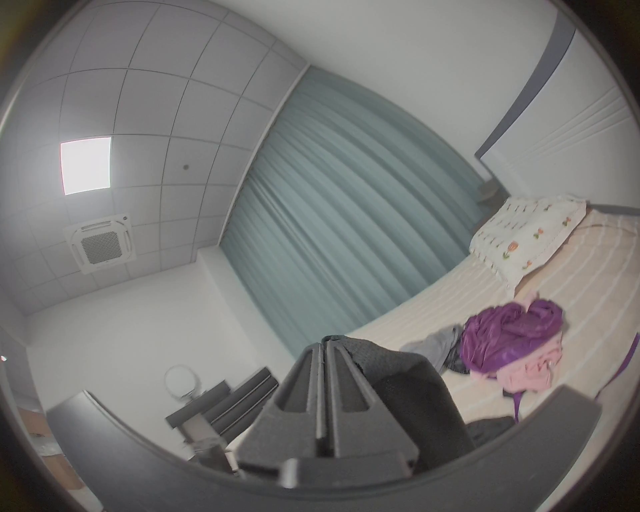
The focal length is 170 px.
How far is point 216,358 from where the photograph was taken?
2259 mm

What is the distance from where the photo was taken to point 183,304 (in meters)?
2.434

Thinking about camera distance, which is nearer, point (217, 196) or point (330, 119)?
point (330, 119)

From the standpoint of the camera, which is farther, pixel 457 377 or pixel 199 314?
pixel 199 314

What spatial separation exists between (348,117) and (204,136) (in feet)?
5.103

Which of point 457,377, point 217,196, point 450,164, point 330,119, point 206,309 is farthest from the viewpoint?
point 206,309

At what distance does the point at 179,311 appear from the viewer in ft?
7.624

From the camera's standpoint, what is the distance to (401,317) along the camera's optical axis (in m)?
1.029

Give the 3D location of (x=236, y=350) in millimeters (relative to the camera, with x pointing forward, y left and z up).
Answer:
(2526, 1403, -1582)

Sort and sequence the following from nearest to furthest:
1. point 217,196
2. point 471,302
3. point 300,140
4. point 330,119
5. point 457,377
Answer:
point 457,377 → point 471,302 → point 330,119 → point 300,140 → point 217,196

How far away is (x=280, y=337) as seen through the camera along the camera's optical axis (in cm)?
273.2

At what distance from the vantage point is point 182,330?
85.73 inches

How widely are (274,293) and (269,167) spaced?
1775 millimetres

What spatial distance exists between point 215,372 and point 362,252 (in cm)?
277.9

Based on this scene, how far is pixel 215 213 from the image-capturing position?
2.506 metres

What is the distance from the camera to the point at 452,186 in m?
1.116

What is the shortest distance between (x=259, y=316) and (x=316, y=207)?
210.6 centimetres

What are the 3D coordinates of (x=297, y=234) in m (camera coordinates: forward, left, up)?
(2.032, 0.266, 0.263)

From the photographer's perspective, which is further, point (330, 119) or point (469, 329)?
point (330, 119)

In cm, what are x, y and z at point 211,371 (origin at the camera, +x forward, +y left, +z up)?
(208.2, 167.1, -177.2)

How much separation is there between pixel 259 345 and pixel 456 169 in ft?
10.801

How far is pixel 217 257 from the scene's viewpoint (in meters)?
2.991

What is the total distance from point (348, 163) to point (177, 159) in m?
1.876
